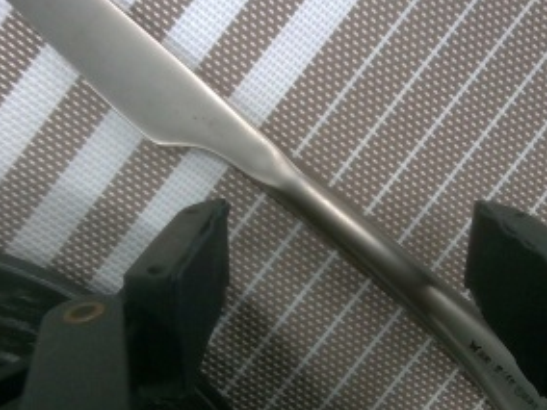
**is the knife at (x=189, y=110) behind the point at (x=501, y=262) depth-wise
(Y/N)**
Y

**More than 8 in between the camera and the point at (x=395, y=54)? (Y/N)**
N

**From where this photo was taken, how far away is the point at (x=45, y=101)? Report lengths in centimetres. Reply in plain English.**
The camera sees the point at (x=45, y=101) at a depth of 11.7 cm.

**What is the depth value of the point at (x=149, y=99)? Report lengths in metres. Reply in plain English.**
The distance between the lens and the point at (x=149, y=99) is 0.114 m.

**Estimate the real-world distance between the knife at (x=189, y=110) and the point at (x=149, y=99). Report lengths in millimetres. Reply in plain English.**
The direct distance between the knife at (x=189, y=110) and the point at (x=149, y=99) works out to 11 mm.

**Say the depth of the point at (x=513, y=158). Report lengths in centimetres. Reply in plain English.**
The distance between the lens and the point at (x=513, y=158) is 11.8 cm.

